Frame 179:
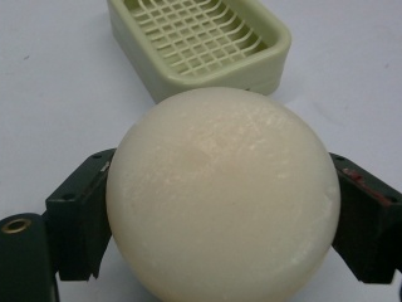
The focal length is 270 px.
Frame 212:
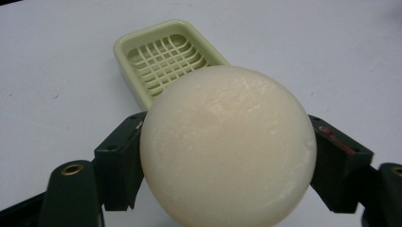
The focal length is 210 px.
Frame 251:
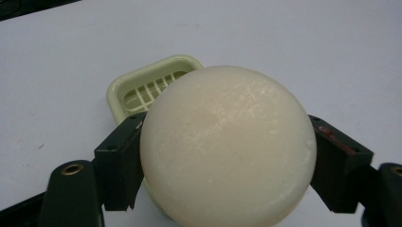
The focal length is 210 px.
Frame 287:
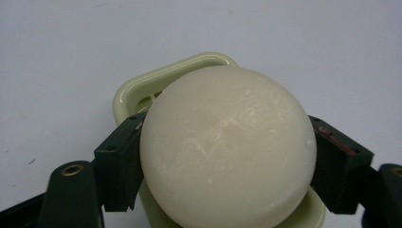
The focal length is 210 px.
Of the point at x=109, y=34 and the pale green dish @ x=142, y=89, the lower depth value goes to the pale green dish @ x=142, y=89.
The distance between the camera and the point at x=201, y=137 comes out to 0.066 metres.
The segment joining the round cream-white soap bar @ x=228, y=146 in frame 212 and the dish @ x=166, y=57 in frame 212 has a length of 0.175 metres.
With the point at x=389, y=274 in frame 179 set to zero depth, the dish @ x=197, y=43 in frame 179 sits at 0.107 metres.
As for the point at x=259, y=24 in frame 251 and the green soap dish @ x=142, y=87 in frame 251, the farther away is the point at x=259, y=24 in frame 251.
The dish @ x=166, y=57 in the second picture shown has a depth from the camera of 0.219 metres.
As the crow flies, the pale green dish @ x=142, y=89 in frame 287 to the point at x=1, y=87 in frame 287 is 0.125 metres.
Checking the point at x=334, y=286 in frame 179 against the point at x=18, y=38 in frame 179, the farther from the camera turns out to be the point at x=18, y=38 in frame 179.
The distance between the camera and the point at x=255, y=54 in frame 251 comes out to 0.237 metres.
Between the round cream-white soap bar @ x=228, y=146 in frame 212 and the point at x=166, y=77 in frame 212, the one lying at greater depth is the point at x=166, y=77 in frame 212.
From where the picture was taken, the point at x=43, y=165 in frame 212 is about 0.165 metres away.
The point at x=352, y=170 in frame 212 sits 0.066 metres from the camera.
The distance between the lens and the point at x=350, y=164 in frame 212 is 0.065 metres.
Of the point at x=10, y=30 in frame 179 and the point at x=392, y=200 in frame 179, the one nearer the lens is the point at x=392, y=200 in frame 179.
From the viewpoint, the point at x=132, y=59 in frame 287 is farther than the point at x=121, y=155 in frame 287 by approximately 0.111 metres.
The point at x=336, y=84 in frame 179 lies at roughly 0.188 metres from the camera.
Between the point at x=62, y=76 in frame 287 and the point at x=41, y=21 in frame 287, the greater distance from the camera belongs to the point at x=41, y=21 in frame 287.
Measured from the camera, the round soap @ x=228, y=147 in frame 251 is 0.065 metres away.
